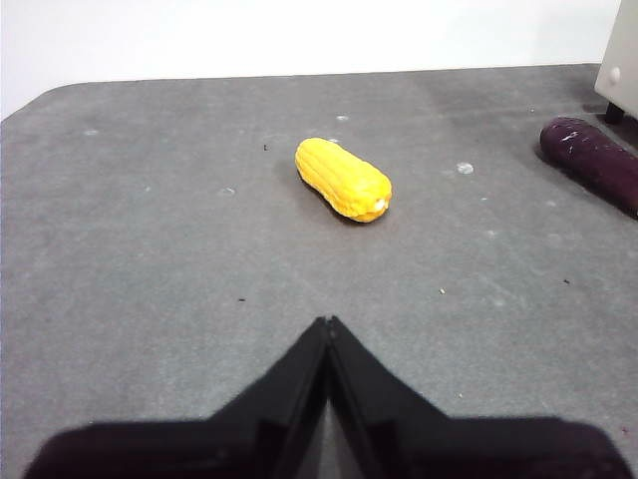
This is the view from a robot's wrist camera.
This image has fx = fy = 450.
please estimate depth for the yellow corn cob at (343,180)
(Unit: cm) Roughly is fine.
About 36 cm from the camera.
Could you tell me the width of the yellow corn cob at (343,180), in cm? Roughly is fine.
About 5 cm.
